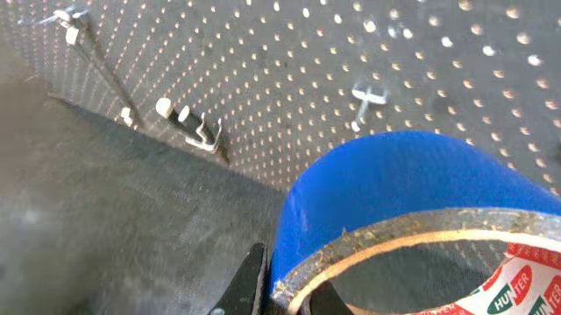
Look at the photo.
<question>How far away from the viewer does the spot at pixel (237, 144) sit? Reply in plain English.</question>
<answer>41.4cm from the camera.</answer>
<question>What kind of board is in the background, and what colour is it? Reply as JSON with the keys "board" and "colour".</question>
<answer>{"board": "pegboard", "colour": "grey"}</answer>
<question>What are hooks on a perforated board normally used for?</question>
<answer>They are used to hang up tools and other items so they are easy to reach.</answer>
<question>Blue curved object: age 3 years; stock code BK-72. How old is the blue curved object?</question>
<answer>3 years</answer>
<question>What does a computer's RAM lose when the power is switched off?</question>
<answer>The data stored in it</answer>
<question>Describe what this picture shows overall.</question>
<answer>A blue, curved object with a worn rim fills much of the right side, with a red and white strawberry-patterned item near its opening. Behind it is a grey board full of small holes, with a few hooks and other fittings on it. A dark grey surface runs along the left and bottom, and parts of a black gripper show at the bottom edge.</answer>
